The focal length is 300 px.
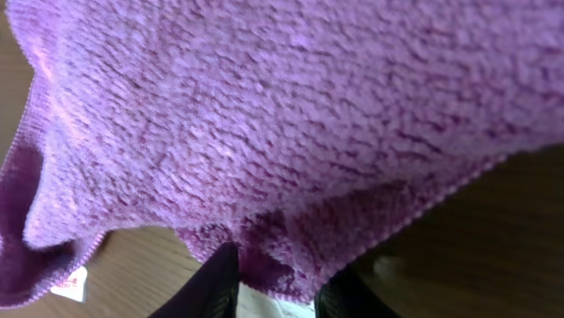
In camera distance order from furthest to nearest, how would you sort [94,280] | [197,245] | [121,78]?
1. [94,280]
2. [197,245]
3. [121,78]

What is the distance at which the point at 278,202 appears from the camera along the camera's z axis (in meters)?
0.076

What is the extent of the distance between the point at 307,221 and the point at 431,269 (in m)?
0.037

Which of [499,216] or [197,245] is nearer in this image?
[499,216]

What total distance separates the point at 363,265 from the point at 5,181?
0.631 ft

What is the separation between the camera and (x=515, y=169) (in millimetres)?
72

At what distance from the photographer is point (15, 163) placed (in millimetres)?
165

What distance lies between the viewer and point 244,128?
0.232ft

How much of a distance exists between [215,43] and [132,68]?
27mm

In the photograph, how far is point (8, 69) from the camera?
19.3 centimetres

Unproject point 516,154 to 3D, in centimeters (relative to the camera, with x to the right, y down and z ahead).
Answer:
(5.5, -0.1, 7.1)

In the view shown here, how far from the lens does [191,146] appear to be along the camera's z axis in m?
0.077

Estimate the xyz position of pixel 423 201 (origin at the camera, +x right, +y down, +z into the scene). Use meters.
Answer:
(0.032, 0.010, 0.069)

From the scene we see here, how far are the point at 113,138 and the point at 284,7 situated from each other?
6.3cm

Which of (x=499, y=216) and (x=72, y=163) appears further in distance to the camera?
(x=72, y=163)

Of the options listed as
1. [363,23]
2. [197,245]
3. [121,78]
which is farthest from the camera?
[197,245]

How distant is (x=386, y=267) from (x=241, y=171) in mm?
52

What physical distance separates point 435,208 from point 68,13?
0.120 m

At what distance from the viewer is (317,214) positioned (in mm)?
78

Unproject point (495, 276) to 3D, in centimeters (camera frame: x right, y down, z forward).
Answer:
(5.4, 3.0, 7.6)

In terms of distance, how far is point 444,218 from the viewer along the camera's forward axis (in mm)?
80

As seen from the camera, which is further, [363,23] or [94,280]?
[94,280]

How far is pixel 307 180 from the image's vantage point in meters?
0.070
